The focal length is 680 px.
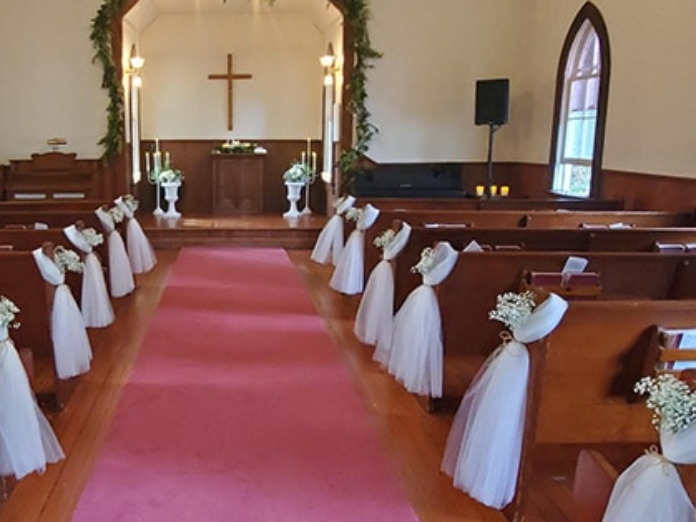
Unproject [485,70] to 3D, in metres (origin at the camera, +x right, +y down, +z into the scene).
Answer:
(1.64, -2.45, 9.09)

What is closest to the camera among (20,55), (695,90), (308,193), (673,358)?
(673,358)

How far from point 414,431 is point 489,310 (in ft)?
2.53

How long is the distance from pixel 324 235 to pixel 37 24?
15.5 ft

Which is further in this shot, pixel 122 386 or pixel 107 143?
pixel 107 143

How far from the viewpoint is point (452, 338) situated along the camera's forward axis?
382 cm

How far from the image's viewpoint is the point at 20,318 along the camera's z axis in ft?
11.0

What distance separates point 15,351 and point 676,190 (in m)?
5.47

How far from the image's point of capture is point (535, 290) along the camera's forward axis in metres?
3.02

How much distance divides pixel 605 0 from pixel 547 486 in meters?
5.63

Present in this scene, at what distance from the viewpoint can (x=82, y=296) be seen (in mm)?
4392

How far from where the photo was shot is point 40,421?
8.97 ft

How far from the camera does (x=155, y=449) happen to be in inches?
122

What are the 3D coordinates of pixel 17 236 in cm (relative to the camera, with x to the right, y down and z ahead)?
(-215, -16, 404)

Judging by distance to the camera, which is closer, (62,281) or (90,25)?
(62,281)

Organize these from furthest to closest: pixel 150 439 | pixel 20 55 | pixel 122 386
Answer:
1. pixel 20 55
2. pixel 122 386
3. pixel 150 439

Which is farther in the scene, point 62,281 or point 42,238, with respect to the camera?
point 42,238

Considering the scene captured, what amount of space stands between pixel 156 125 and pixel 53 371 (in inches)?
326

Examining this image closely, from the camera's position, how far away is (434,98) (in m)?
9.08

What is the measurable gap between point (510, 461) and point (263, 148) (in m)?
9.03

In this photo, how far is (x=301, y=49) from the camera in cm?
1129

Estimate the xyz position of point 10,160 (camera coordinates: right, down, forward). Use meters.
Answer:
(-4.51, -1.35, 8.28)

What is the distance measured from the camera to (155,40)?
1082 centimetres
